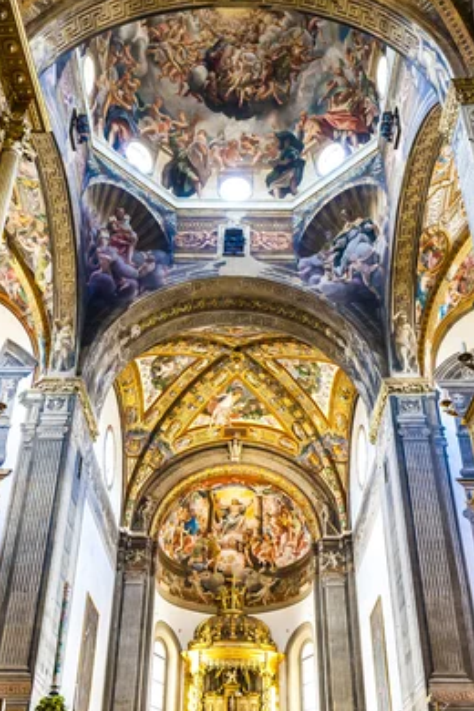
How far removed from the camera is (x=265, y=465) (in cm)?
2844

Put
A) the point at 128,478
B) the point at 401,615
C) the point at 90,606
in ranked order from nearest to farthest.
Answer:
1. the point at 401,615
2. the point at 90,606
3. the point at 128,478

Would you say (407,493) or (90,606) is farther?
(90,606)

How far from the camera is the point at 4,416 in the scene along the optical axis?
20.7 m

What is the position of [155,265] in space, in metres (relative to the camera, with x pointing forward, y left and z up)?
(20.23, 2.07, 2.31)

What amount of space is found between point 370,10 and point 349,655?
18629 mm

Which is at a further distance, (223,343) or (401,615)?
(223,343)

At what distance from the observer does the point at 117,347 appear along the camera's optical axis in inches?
787

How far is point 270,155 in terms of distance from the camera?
21.7 m

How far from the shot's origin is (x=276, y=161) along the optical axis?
853 inches

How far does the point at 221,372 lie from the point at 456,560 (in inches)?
442

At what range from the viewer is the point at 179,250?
20.6 metres

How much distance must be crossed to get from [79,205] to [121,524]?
39.1ft

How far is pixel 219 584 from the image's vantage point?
102 feet

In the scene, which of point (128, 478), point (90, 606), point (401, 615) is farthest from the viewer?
point (128, 478)

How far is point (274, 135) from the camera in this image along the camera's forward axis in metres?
21.6

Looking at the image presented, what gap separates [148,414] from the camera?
26.3m

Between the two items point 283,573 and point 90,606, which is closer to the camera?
point 90,606

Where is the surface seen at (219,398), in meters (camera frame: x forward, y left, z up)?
(26.84, 0.58, -1.40)

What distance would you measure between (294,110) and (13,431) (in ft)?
36.8

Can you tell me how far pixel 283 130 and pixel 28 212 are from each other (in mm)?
7771

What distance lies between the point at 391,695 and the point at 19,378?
12083 mm

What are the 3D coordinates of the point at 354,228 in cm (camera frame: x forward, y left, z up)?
(2001, -298, 322)
